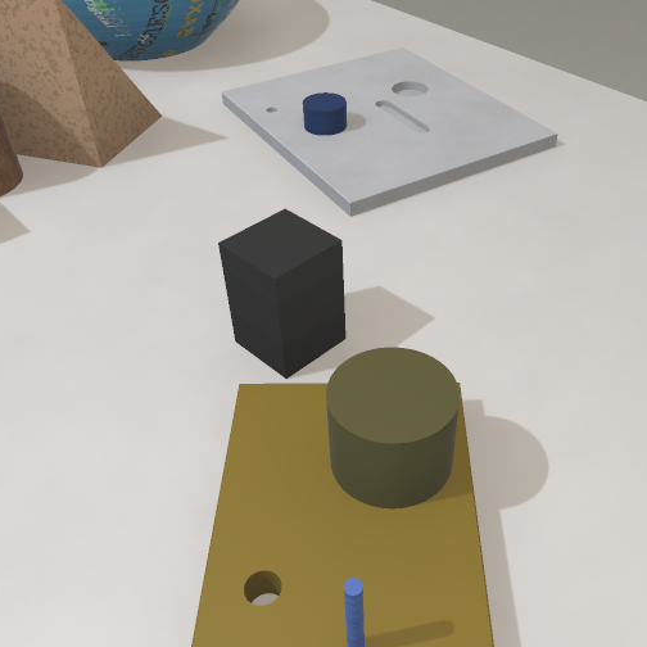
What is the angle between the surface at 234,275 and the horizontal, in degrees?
90 degrees
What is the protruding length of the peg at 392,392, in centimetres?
2.9 cm
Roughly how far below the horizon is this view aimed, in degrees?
40 degrees
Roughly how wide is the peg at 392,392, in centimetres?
3.8 cm
